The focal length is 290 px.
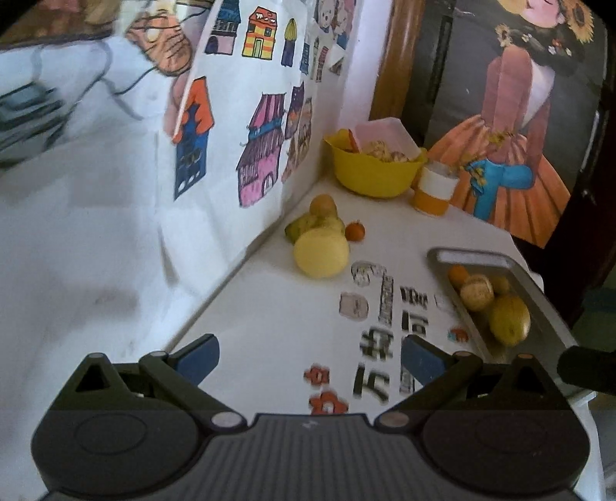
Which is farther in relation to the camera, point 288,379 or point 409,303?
point 409,303

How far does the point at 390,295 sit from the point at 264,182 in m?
0.191

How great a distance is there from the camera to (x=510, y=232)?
0.836 m

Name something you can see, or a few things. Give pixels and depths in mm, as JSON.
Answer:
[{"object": "tray", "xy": [535, 304], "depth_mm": 348}, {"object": "yellow bowl", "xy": [375, 169], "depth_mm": 485}, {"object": "orange-and-white cup", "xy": [435, 189], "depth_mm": 516}, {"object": "big yellow fruit", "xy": [321, 253], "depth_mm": 298}]

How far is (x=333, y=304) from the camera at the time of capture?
0.297 meters

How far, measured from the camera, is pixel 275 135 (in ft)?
0.868

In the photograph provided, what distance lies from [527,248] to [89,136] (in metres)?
1.186

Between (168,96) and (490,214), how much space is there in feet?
3.266

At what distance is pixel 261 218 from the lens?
11.96 inches

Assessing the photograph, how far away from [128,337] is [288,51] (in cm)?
27.2

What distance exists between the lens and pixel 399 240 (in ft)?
1.449

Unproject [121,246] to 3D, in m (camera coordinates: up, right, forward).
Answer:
(0.012, -0.107, 0.137)

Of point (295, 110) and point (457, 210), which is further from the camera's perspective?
point (457, 210)

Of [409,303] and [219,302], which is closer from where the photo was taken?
[219,302]

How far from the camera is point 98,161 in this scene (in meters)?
0.101

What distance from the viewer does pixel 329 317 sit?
28.1 cm

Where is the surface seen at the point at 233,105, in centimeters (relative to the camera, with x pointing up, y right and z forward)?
(12.2, -5.8, 18.5)

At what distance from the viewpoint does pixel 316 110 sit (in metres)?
0.408
